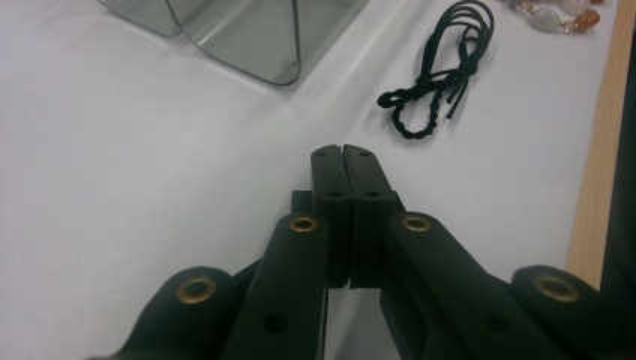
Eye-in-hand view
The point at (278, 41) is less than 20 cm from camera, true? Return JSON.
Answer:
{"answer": true}
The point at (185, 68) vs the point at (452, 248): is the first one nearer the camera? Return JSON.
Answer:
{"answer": false}
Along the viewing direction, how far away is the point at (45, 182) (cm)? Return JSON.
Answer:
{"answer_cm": 11.8}
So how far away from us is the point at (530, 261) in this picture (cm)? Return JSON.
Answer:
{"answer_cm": 10.2}
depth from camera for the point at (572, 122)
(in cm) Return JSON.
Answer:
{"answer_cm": 12.6}
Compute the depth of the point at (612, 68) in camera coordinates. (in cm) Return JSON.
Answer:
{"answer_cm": 14.0}
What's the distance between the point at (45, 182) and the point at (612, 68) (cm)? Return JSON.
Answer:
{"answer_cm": 23.3}
